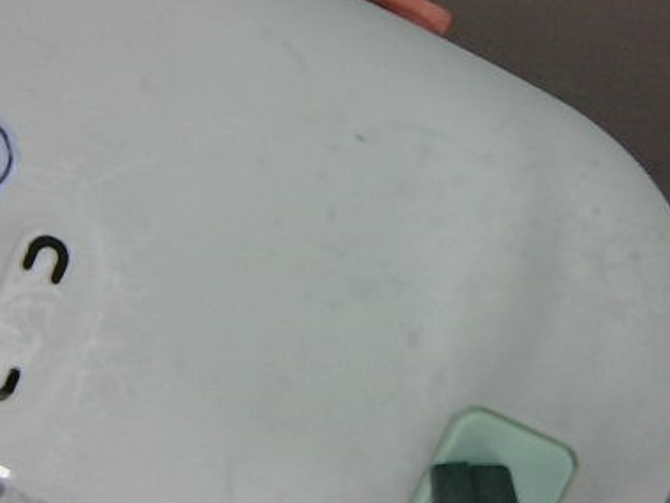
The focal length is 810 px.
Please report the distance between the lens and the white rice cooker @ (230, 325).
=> ~0.156 m
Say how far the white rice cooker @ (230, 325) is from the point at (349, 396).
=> ~0.026 m
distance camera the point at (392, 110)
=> ~0.150 m
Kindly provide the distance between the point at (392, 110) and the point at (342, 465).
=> ~0.067 m
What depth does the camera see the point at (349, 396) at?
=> ~0.155 m
